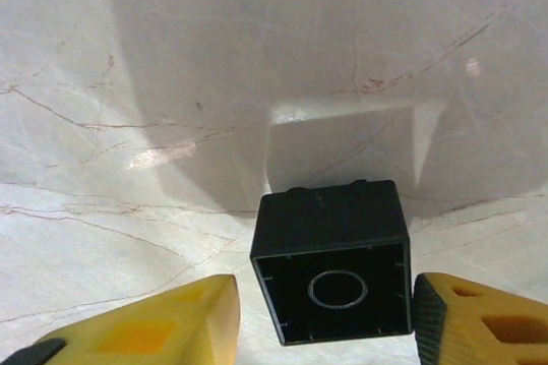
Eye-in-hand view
**Question:** How far back from the lens is the black square lego?
**Answer:** Roughly 7.8 centimeters from the viewpoint.

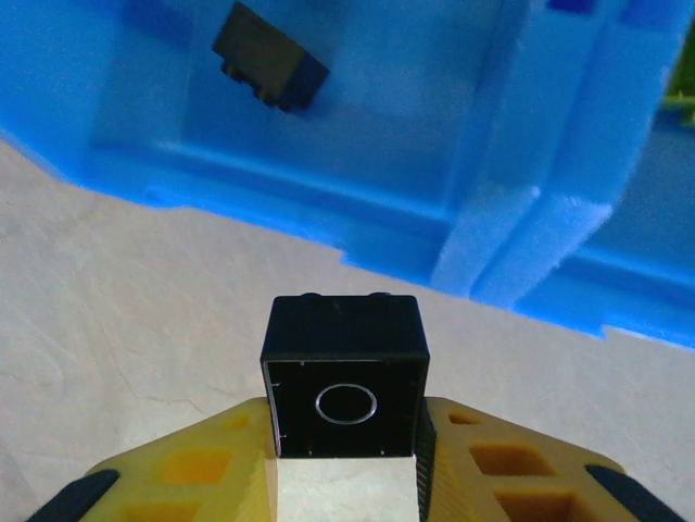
**Question:** How far back from the lens is the small black lego at (283, 75)?
**Answer:** Roughly 15.1 centimeters from the viewpoint.

